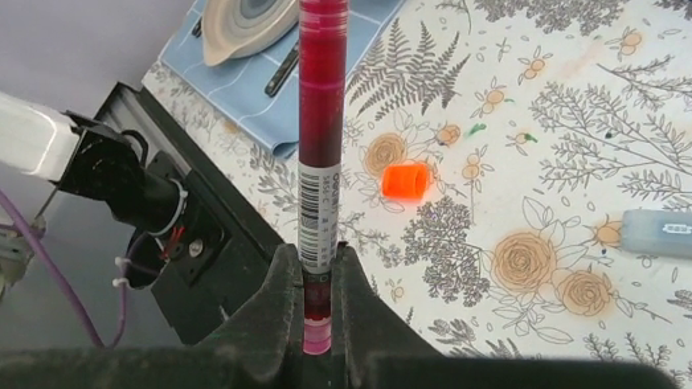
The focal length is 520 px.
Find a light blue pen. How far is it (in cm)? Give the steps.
Location: (690, 237)
Edges: (683, 259), (686, 213)
Apparent span = √((686 − 683)² + (259 − 213)²) = 46 px
Actual span ≈ 2.5 cm
Depth = focal length × actual span / apparent span = 520 × 2.5 / 46 = 28.3 cm
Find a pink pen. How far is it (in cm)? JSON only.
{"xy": [322, 66], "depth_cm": 10.2}
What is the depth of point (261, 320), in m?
0.09
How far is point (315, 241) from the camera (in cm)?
12.5
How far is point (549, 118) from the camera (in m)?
0.36
